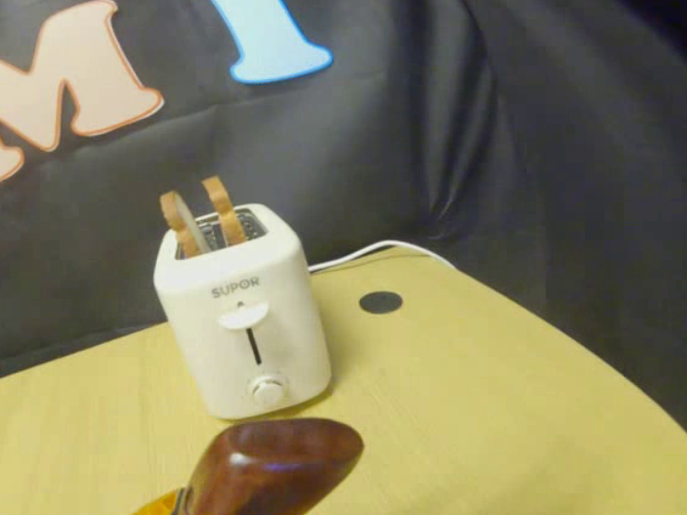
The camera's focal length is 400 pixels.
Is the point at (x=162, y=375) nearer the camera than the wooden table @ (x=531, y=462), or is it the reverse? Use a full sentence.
Of the point at (x=162, y=375) and the wooden table @ (x=531, y=462), nearest the camera position is the wooden table @ (x=531, y=462).
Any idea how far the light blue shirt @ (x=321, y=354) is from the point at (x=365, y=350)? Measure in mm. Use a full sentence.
I'd need a view that shows the light blue shirt, and this one doesn't.
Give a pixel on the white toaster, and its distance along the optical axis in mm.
(x=246, y=328), 292 mm
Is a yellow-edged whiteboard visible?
no
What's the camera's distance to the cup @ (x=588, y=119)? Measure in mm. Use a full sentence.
No cup in view, so I can't say.
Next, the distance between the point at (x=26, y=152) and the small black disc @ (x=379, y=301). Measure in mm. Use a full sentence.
The distance of the point at (x=26, y=152) from the small black disc @ (x=379, y=301) is about 633 mm.
